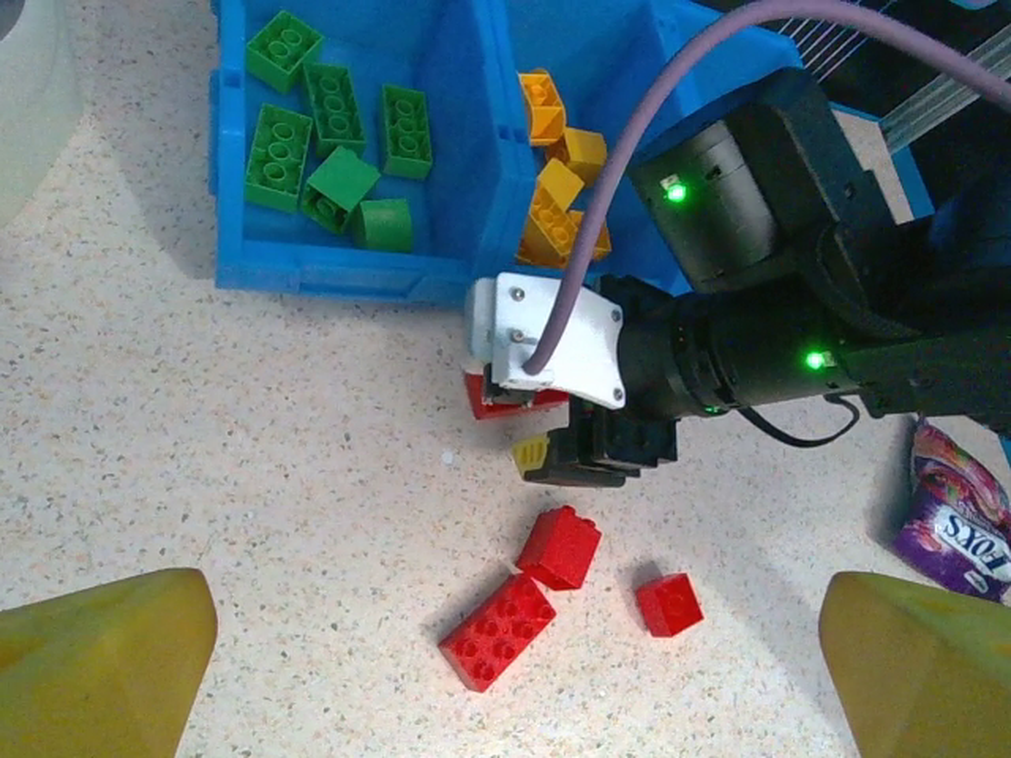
1. Does the block seen at x=496, y=632 stretch wider than 1.8 cm?
yes
2. How long is the block seen at x=496, y=632 at its longest point? Tell me briefly.
6.4 cm, roughly.
3. Depth-wise, which is further back, the purple snack packet or the block seen at x=496, y=632? Tell me briefly.
I think the purple snack packet.
